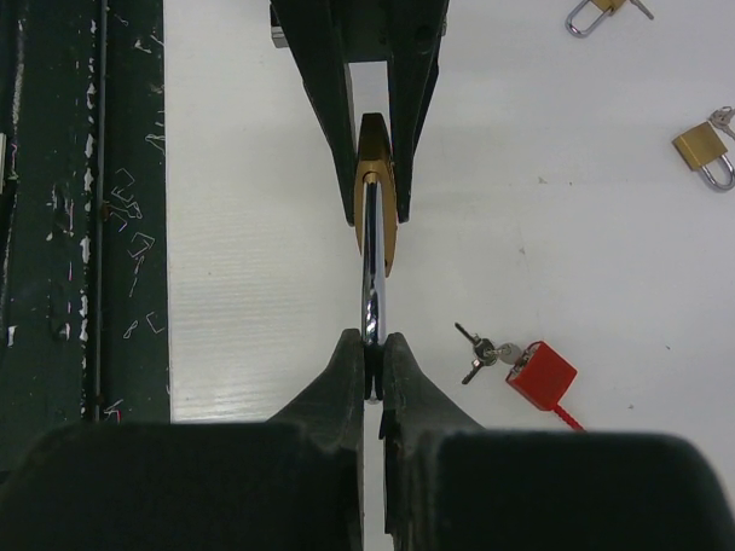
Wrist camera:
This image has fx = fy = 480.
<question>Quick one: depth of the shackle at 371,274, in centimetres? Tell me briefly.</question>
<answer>It's about 14.8 cm away.</answer>
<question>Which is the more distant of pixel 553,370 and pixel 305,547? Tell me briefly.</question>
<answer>Pixel 553,370.</answer>
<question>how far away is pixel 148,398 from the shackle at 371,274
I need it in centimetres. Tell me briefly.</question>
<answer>Estimated: 20.4 cm.</answer>
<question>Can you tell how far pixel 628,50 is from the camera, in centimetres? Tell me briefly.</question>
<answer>Roughly 41.3 cm.</answer>
